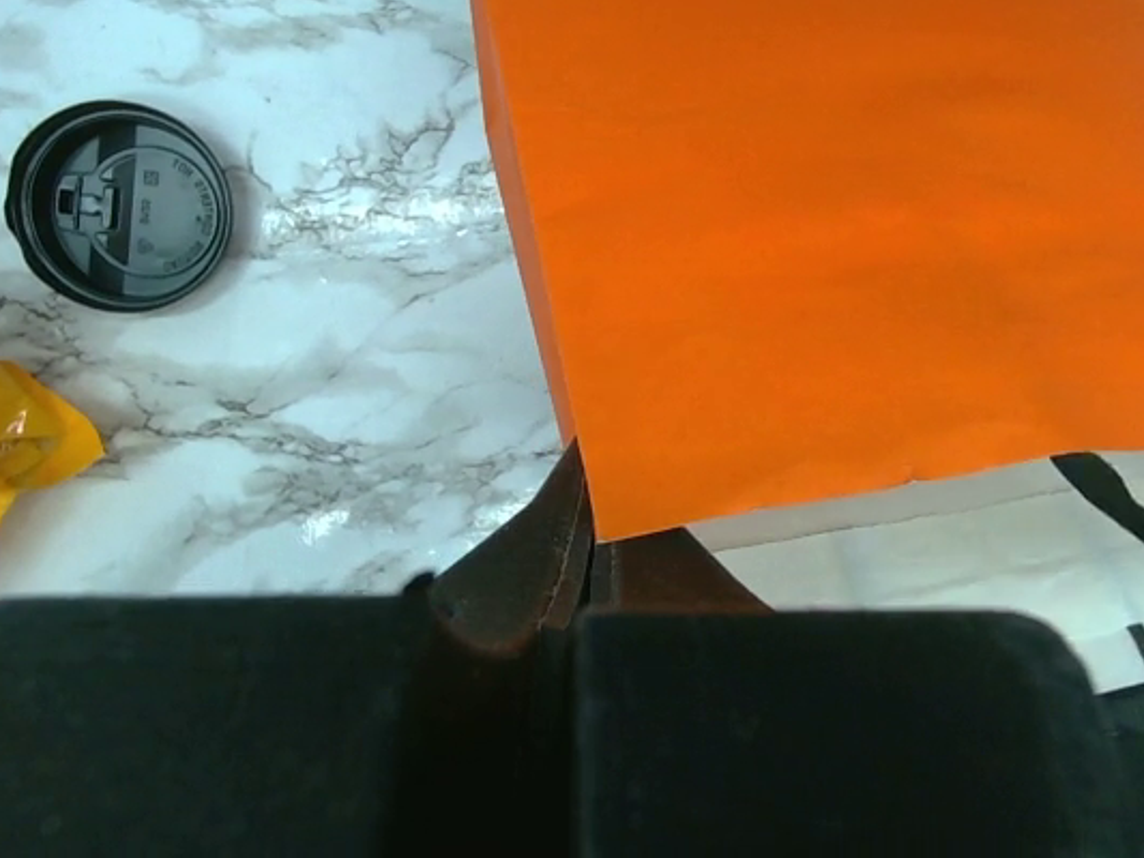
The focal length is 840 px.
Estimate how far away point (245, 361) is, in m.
0.392
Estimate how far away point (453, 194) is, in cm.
39.0
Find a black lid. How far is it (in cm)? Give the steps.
Position in the image: (119, 198)
Endpoints: (118, 101), (118, 309)
Size in the image = 309 - 101 = 208 px
Actual size ≈ 9.2 cm
Depth = focal length × actual size / size in the image = 840 × 9.2 / 208 = 37.2 cm
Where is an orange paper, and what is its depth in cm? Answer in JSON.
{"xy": [906, 170], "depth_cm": 16.6}
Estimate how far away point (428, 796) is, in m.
0.041
